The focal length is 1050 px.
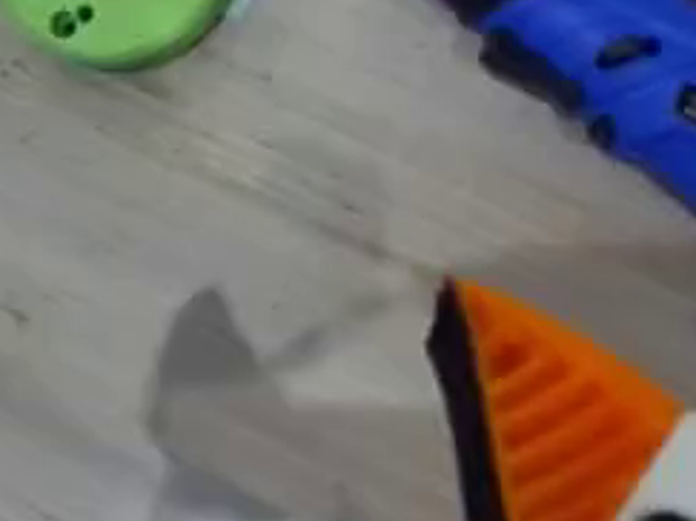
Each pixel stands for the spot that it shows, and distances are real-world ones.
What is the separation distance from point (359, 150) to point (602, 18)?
0.09 metres

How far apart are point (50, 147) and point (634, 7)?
0.20m

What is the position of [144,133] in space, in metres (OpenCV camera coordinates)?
(-0.074, -0.047, 0.375)

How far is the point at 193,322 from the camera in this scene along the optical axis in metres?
0.37

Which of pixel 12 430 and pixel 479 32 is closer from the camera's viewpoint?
pixel 479 32

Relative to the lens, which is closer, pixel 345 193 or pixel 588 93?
pixel 588 93

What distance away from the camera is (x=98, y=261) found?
0.38 meters

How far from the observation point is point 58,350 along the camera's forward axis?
0.38 meters

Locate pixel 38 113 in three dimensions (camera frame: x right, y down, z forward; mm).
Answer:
(-115, -55, 378)

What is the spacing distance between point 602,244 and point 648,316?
0.03 meters

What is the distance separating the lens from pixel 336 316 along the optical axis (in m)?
0.37

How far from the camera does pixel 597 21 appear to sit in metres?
0.33

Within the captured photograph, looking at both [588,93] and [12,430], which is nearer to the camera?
[588,93]

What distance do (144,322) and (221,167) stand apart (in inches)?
2.47

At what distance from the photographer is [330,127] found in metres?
0.37

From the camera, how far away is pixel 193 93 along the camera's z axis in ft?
1.23

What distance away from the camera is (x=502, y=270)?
367 millimetres

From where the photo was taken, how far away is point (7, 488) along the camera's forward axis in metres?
0.38

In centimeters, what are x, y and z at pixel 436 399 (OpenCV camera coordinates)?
(2.9, 4.7, 36.9)

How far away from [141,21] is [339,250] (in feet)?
0.34

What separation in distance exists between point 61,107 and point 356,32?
110 mm
